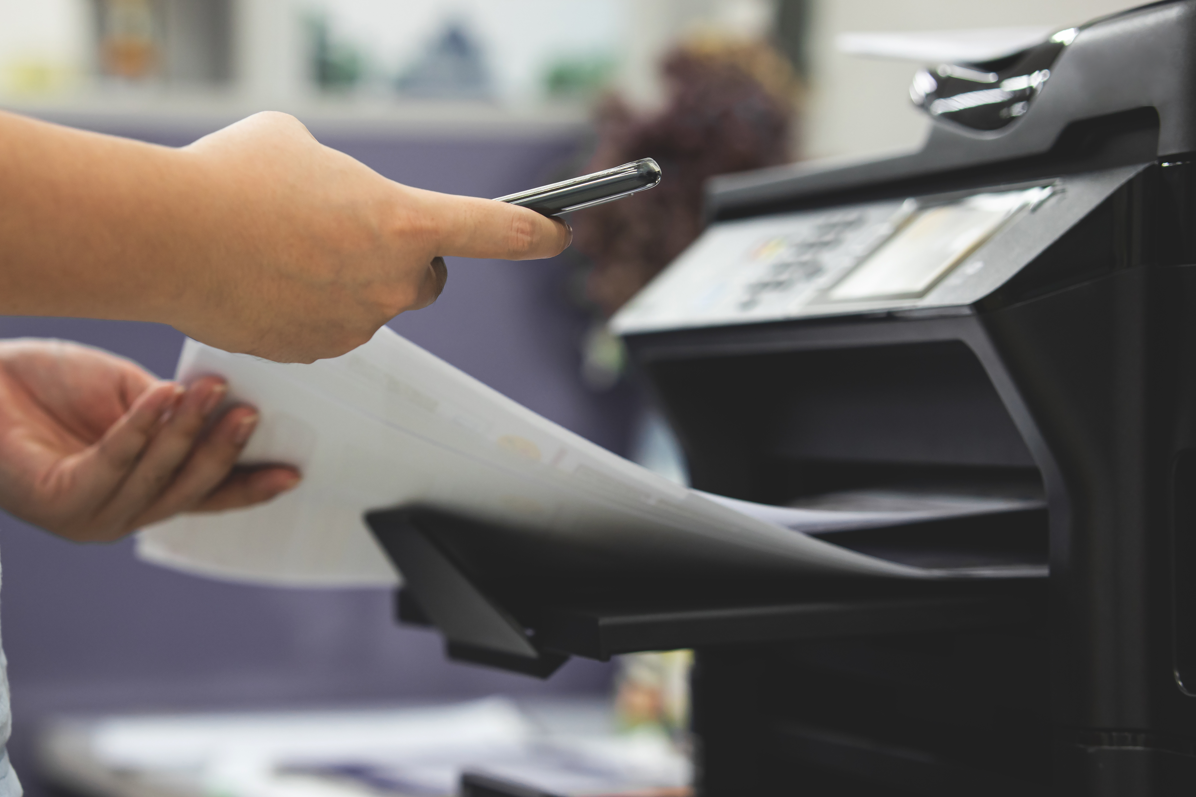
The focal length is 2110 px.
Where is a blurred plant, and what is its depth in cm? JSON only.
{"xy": [687, 150], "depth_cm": 161.2}
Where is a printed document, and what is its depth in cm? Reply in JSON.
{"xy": [467, 473], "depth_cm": 71.2}
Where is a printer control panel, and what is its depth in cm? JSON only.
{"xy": [861, 257], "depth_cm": 77.9}
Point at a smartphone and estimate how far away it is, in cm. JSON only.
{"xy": [588, 189], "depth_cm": 63.6}
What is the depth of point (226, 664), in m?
1.773
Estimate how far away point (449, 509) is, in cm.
75.0
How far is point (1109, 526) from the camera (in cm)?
69.6
